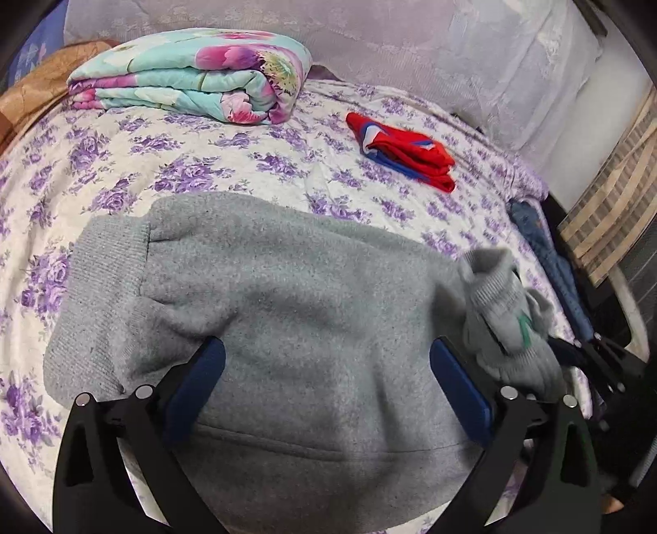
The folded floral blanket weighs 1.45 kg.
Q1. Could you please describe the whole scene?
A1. A gripper's black jaws with blue pads are reaching over a grey garment spread on a bed with a purple-flowered white sheet. A folded floral blanket and a small folded red and blue cloth lie farther back. Some blue fabric hangs at the right edge of the bed.

Q2. what depth is the bed @ <246, 156> at
A2. 249 millimeters

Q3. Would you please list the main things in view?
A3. Grey garment, floral blanket, red and blue cloth, flowered sheet, blue fabric, gripper jaws

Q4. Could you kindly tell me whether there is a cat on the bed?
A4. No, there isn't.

Q5. Give me the direct distance from the bed @ <246, 156> to the grey pants @ <286, 311>.
A5. 204 millimeters

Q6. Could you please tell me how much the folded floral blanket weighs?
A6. The folded floral blanket weighs 1.45 kg.

